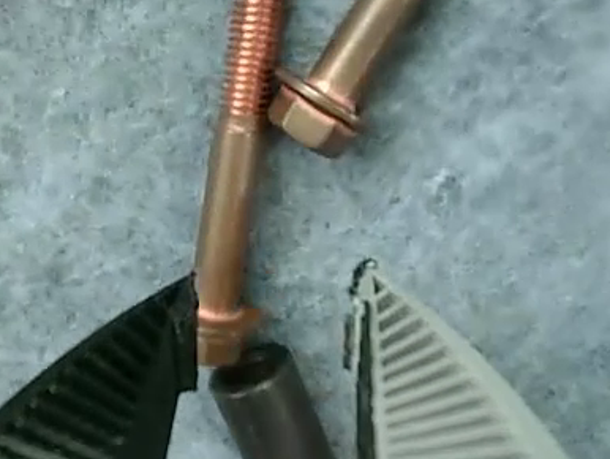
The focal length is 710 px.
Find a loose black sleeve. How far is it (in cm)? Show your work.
Location: (277, 451)
Edges: (241, 455), (319, 420)
Apparent span = sqrt((319 - 241)^2 + (455 - 420)^2) = 85 px
True span: about 1.7 cm
Distance = focal length * true span / apparent span = 710 * 1.7 / 85 = 14.2 cm
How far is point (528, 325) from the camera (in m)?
0.144
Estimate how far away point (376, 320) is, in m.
0.106
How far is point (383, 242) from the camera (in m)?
0.141
